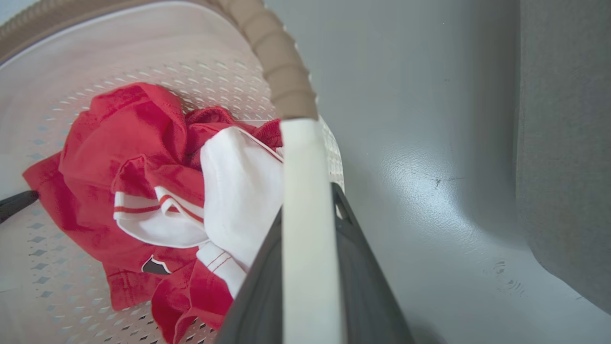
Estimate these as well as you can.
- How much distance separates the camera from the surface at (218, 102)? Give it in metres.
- About 0.182 metres.
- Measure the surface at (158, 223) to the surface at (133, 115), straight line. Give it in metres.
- About 0.076 metres.
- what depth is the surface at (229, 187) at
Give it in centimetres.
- About 14.1 centimetres.
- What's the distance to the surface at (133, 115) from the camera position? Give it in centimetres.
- About 15.9 centimetres.
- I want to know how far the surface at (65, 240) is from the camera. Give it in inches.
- About 8.0 inches.
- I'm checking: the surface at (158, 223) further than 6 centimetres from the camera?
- Yes.
